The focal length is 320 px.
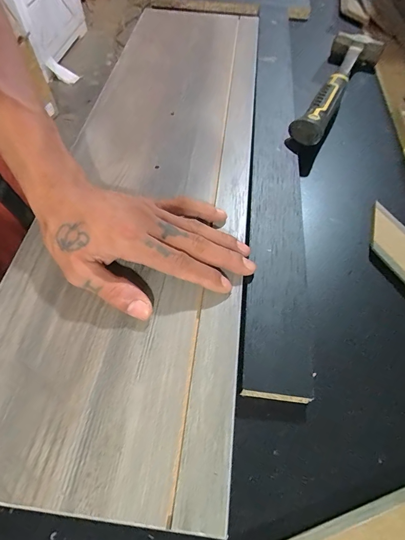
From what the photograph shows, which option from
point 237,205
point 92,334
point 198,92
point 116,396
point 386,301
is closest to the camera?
point 116,396

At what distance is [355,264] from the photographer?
0.297 metres

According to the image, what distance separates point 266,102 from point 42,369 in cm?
38.0

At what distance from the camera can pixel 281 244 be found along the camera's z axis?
289mm

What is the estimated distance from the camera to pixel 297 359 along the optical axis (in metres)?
0.238

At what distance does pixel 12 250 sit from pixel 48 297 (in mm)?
278

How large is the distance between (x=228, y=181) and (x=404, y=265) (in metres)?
0.183

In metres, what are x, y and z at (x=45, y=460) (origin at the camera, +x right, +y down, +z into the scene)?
(-0.096, 0.116, 0.195)

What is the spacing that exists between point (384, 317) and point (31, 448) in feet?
0.907

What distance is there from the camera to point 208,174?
1.105 ft

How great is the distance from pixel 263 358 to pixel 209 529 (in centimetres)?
10.6

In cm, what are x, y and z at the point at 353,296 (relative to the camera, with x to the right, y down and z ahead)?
(13.1, 2.3, 27.8)

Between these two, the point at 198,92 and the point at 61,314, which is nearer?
the point at 61,314

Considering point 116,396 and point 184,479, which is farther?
point 116,396

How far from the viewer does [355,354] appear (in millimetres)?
249

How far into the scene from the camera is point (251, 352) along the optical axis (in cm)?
23.6

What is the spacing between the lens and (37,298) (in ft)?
0.831

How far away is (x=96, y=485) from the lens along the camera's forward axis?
0.188 m

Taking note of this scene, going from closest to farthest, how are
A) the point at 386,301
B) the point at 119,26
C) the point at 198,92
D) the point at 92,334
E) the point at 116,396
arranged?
1. the point at 116,396
2. the point at 92,334
3. the point at 386,301
4. the point at 198,92
5. the point at 119,26

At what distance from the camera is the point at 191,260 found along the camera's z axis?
0.811 ft

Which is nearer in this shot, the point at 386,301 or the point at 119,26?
the point at 386,301

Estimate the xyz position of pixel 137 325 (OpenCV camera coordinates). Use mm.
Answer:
(-50, 42, 245)

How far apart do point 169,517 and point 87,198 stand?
22.0 cm
